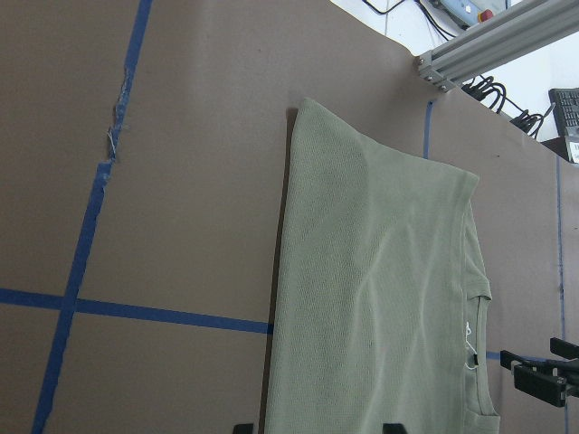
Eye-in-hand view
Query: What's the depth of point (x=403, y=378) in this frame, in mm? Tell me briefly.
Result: Somewhere near 496 millimeters.
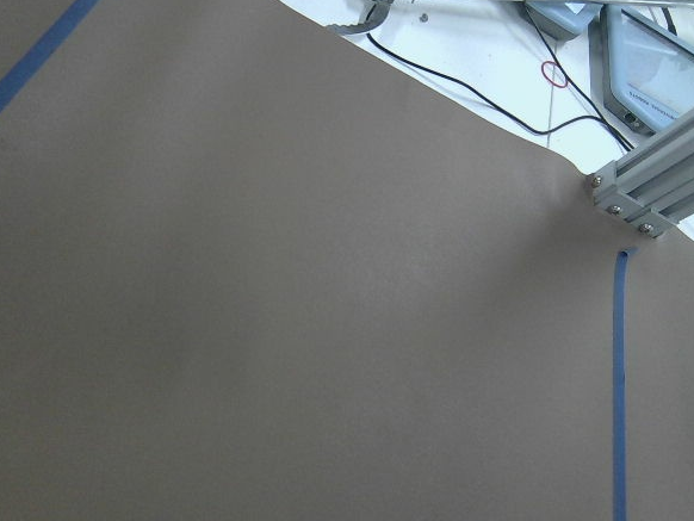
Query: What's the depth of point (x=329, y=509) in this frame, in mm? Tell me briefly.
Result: Somewhere near 255 millimeters.
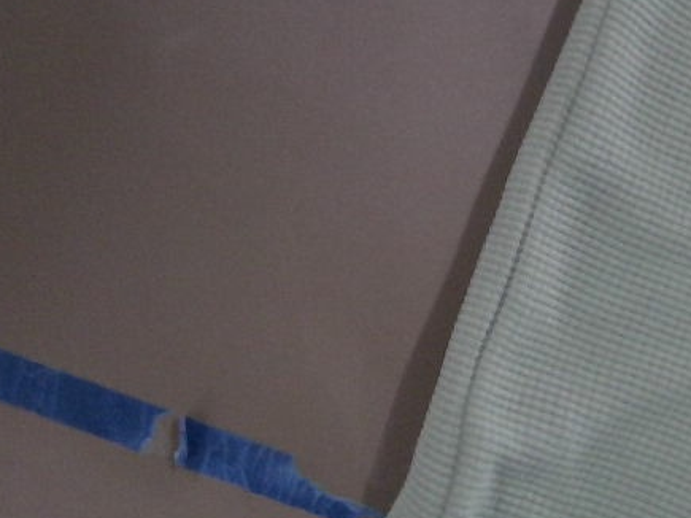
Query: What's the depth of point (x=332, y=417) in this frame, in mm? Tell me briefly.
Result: Somewhere near 157 millimeters.
